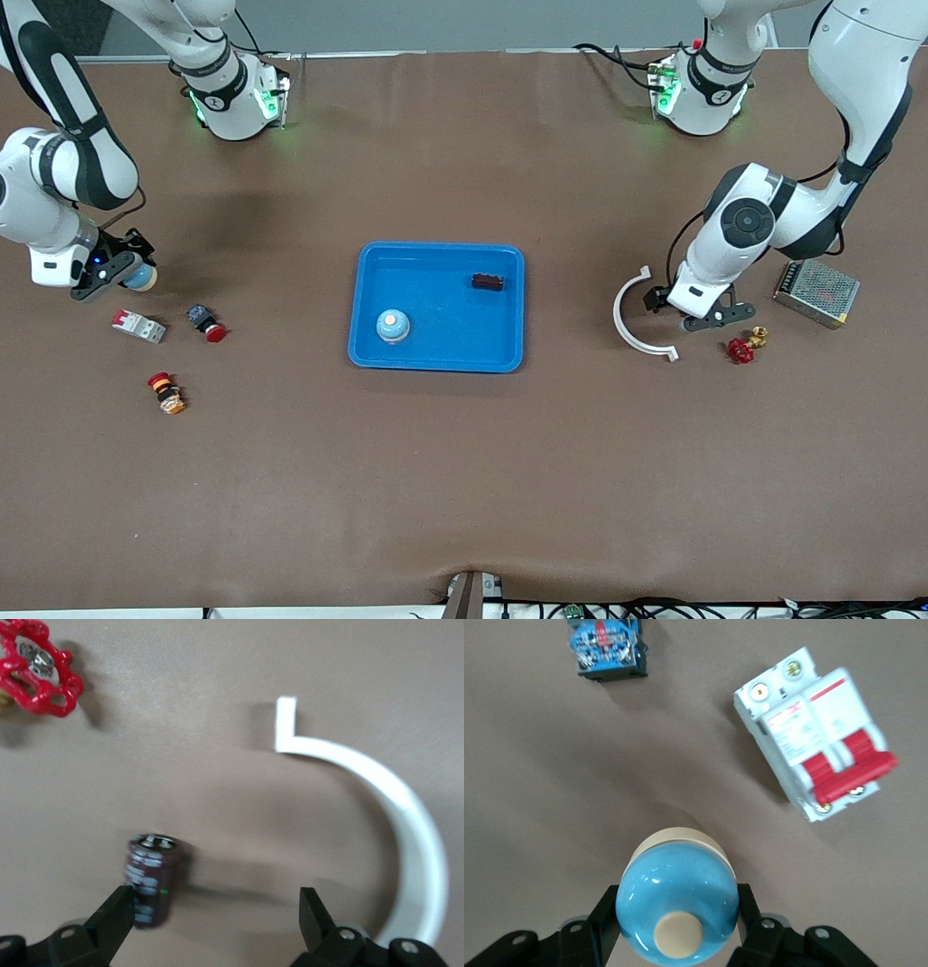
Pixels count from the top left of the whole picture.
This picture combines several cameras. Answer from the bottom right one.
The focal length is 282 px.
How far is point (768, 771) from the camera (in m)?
0.177
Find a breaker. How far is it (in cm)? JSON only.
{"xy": [812, 741], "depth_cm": 11.0}
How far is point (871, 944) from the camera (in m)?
0.195
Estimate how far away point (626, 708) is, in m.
0.175
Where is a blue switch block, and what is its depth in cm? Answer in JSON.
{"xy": [604, 649], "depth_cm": 14.3}
